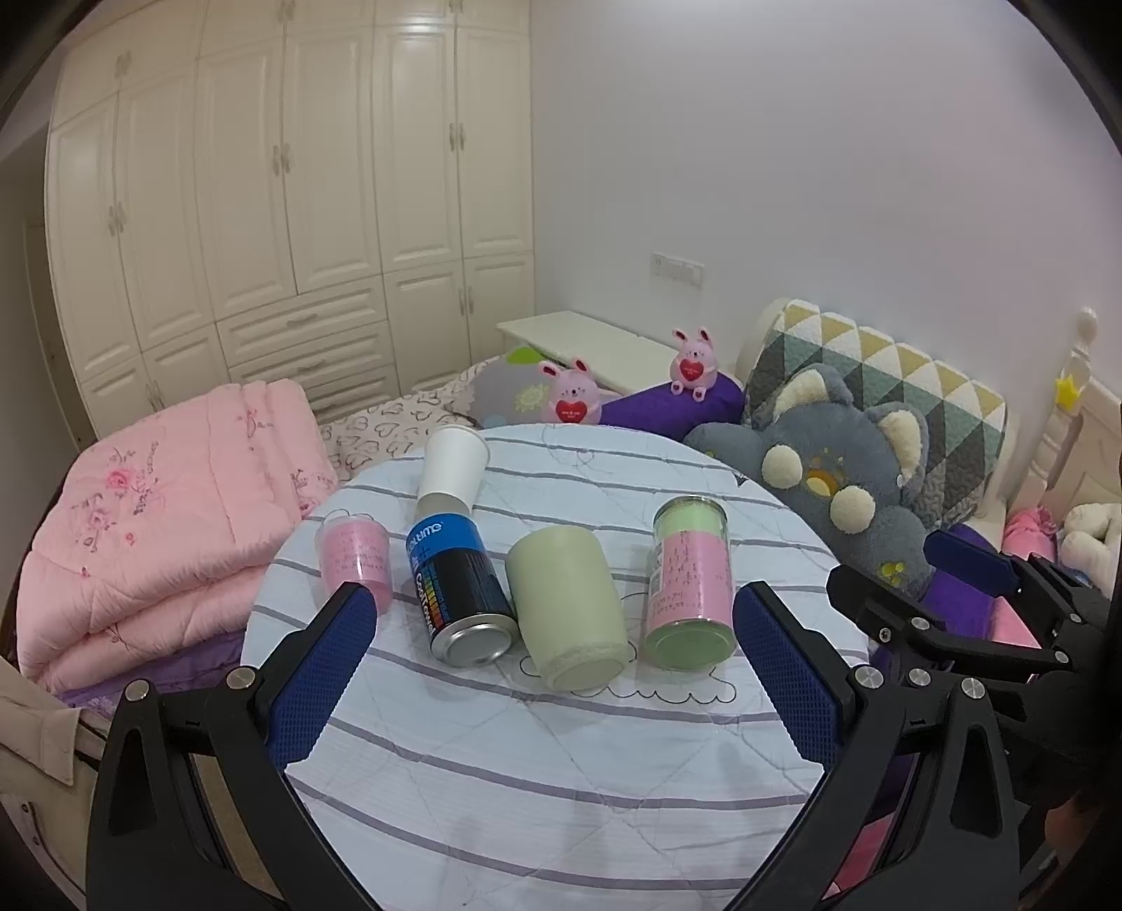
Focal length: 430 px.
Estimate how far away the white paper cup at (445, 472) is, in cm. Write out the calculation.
Actual size: about 6.1 cm
Opposite edges: (422, 469), (482, 478)
Size in pixels = sqrt((482 - 422)^2 + (478 - 469)^2) = 61 px
Distance from the camera = focal length * actual size / size in pixels = 430 * 6.1 / 61 = 43.0 cm
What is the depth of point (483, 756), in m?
0.231
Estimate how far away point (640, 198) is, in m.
1.360
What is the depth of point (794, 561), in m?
0.361
